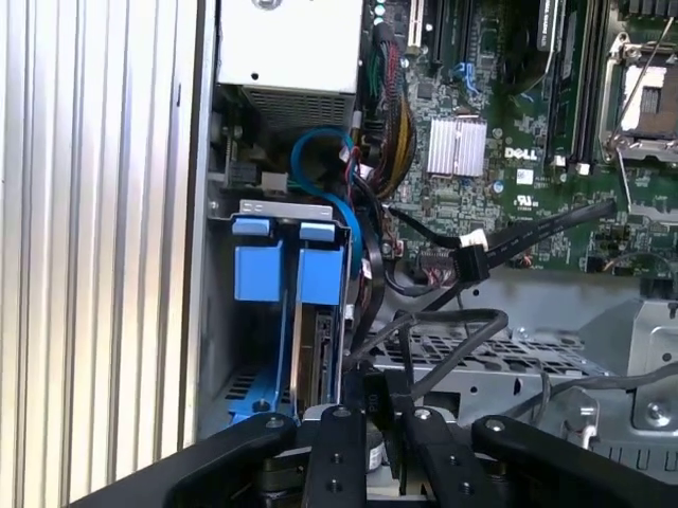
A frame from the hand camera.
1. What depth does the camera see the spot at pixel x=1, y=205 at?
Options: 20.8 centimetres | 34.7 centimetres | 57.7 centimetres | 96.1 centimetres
34.7 centimetres
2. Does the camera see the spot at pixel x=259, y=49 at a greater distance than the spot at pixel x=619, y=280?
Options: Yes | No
No
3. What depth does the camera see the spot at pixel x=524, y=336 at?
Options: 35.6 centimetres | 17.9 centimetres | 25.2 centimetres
35.6 centimetres
